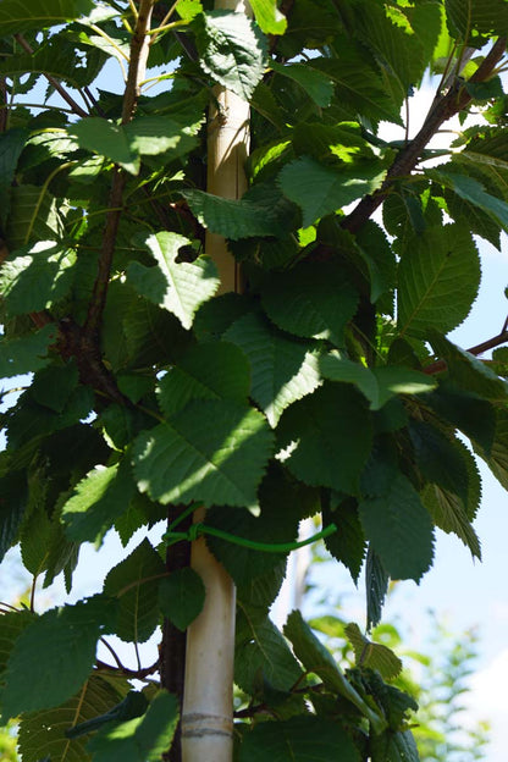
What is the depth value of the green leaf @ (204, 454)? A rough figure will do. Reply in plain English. It's about 84 cm away.
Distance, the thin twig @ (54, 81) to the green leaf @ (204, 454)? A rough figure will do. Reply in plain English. It comes to 41 cm.
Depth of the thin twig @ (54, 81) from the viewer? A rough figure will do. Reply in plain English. About 109 cm from the camera.
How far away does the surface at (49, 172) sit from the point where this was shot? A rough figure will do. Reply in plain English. Somewhere near 104 cm.
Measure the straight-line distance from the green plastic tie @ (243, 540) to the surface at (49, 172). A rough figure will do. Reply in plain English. Around 35 cm, point to point.
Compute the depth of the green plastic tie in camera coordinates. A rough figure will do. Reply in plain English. Depth: 89 cm.
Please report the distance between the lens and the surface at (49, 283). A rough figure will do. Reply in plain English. It's roughly 90 cm from the lens.
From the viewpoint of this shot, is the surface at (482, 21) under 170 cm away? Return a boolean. True
